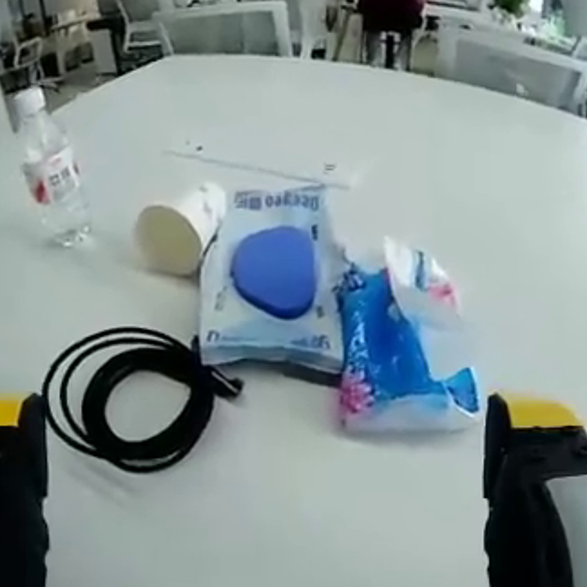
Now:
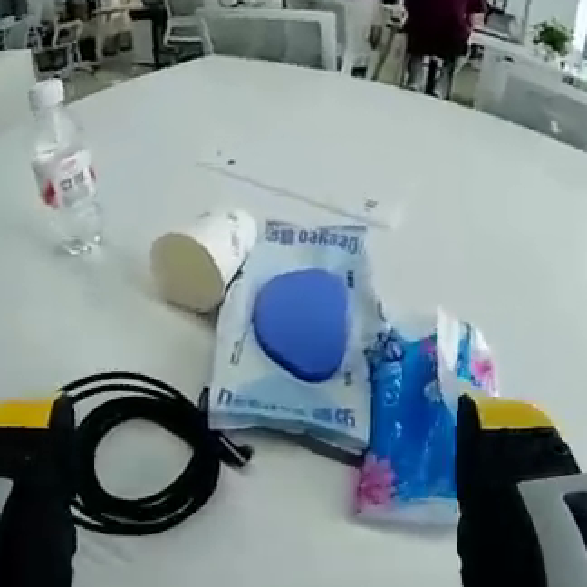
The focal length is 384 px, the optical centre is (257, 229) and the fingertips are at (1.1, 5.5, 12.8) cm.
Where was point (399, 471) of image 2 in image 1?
[373, 381]
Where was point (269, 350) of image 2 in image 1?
[248, 297]
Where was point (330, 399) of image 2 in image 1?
[306, 330]
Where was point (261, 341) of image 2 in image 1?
[241, 290]
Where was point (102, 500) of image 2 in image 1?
[114, 444]
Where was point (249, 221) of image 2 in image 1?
[219, 193]
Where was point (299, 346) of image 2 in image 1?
[275, 290]
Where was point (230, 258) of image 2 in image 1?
[206, 224]
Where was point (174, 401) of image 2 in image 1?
[170, 347]
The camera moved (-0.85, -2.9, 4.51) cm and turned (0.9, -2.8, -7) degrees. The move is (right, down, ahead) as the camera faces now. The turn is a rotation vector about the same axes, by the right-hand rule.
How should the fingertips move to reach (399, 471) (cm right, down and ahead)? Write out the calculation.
Match in image 1: (373, 381)
Lens distortion: too large to triangulate
Depth ≈ 18.1 cm
Right of the camera ≈ 8.3 cm
Down from the camera ≈ 14.2 cm
Offset = (right, down, depth) - fingertips = (8.3, 14.2, 18.1) - (1.1, 5.5, 12.8) = (7.2, 8.7, 5.3) cm
Between the fingers? no
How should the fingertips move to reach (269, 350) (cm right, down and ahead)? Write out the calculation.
Match in image 1: (248, 297)
Lens distortion: too large to triangulate
Depth ≈ 27.1 cm
Right of the camera ≈ 0.9 cm
Down from the camera ≈ 8.9 cm
Offset = (right, down, depth) - fingertips = (0.9, 8.9, 27.1) - (1.1, 5.5, 12.8) = (-0.2, 3.4, 14.3) cm
Between the fingers? no
